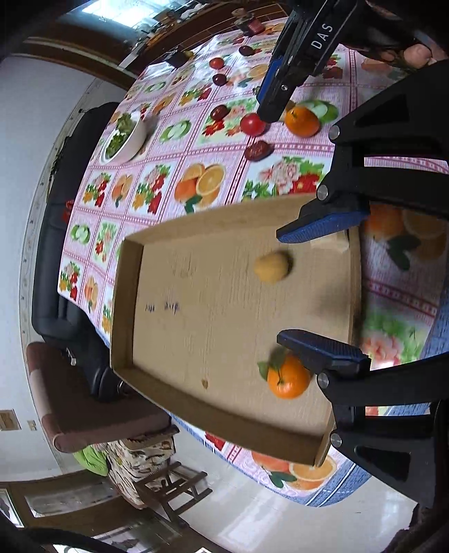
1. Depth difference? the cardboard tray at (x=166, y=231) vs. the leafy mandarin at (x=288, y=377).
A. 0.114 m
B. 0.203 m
A.
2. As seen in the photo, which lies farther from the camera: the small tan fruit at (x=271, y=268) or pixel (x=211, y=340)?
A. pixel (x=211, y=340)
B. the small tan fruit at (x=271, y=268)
A.
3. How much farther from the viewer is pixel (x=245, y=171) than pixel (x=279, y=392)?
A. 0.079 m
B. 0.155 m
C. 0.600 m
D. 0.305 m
A.
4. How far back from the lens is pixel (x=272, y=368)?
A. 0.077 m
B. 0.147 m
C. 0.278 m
B.
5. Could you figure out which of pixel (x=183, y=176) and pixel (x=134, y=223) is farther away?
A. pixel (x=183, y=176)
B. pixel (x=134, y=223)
B.
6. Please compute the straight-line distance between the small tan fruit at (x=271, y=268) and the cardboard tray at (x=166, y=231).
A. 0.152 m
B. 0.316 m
A.
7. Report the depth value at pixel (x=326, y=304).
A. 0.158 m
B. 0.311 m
A.
